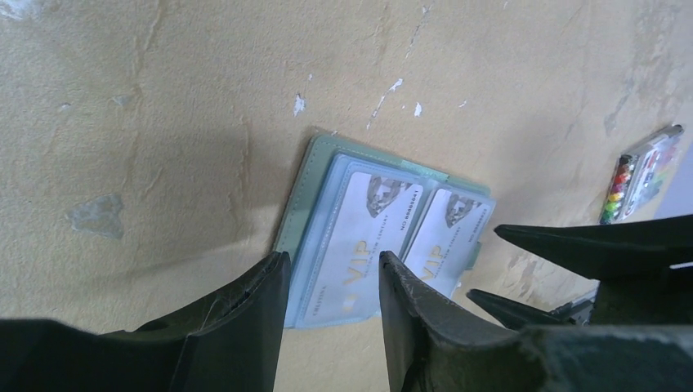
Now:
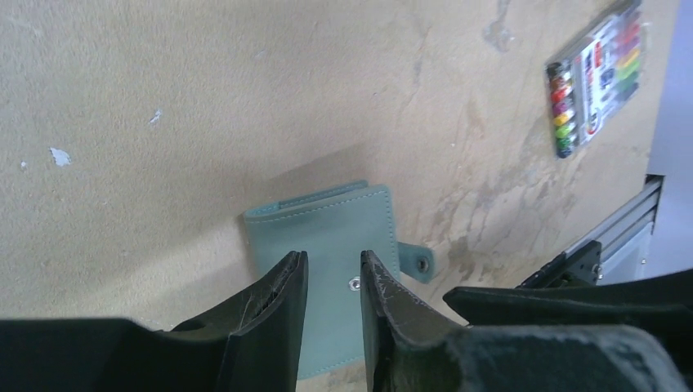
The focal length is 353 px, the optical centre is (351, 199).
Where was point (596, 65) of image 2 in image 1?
[648, 166]
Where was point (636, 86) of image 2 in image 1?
[657, 191]
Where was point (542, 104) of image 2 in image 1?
[608, 181]
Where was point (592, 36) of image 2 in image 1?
[652, 144]
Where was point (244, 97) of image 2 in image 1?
[499, 110]
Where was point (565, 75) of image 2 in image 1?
[631, 166]
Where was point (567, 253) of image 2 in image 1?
[573, 303]
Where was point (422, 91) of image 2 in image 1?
[565, 144]
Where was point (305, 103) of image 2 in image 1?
[519, 127]
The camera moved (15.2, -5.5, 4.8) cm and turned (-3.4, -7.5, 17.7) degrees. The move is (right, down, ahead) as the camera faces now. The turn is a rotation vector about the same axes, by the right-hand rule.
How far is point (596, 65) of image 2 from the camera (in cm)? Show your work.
In image 1: (648, 166)
Lens distortion: small
Corrected for the turn = (648, 166) rotated by (3.4, 7.5, -17.7) degrees = (710, 29)
Disparity in x = 710 − 596 = 114 px
Pixels from centre = 710 − 351 = 359 px
Depth = (focal length × move right − pixels from centre × move ahead) ÷ disparity = (353 × 15.2 − 359 × 4.8) ÷ 114 = (5365.6 − 1723.2) ÷ 114 = 3642.4 ÷ 114 = 32.0 cm
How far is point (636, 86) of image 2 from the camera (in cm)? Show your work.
In image 1: (657, 191)
Lens distortion: small
Corrected for the turn = (657, 191) rotated by (3.4, 7.5, -17.7) degrees = (729, 53)
Disparity in x = 729 − 636 = 93 px
Pixels from centre = 729 − 351 = 378 px
Depth = (focal length × move right − pixels from centre × move ahead) ÷ disparity = (353 × 15.2 − 378 × 4.8) ÷ 93 = (5365.6 − 1814.4) ÷ 93 = 3551.2 ÷ 93 = 38.2 cm
